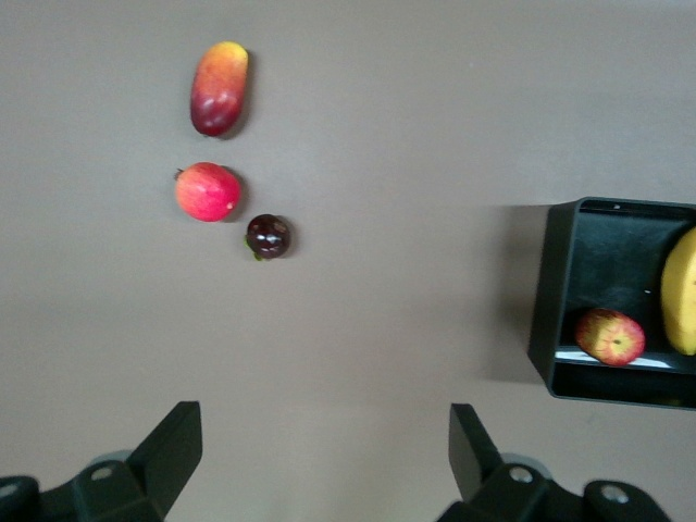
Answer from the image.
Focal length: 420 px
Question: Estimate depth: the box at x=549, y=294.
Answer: 53.4 centimeters

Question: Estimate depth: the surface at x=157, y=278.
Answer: 62.3 centimeters

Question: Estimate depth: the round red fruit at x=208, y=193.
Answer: 53.6 centimeters

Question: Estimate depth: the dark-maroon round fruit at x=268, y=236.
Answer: 55.2 centimeters

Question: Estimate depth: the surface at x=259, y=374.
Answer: 63.5 centimeters

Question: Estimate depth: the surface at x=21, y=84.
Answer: 59.2 centimeters

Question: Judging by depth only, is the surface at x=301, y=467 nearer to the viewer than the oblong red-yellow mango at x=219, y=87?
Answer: no

